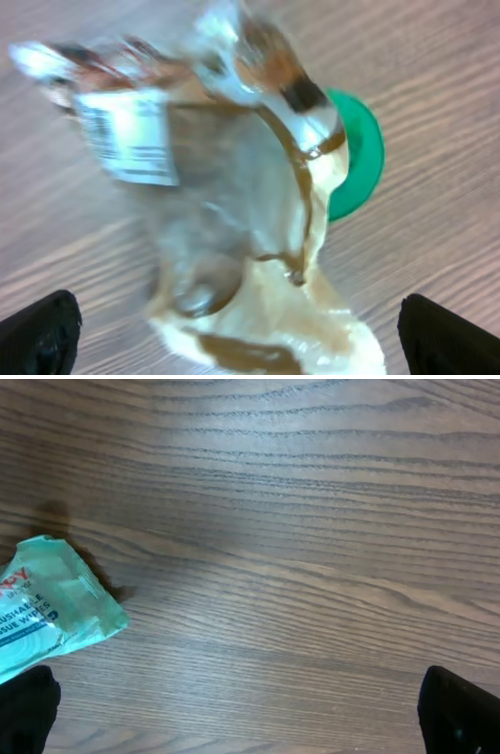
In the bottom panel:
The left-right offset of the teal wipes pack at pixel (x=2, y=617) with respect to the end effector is 0.120 m to the left.
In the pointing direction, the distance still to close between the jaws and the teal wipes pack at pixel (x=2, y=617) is 0.083 m.
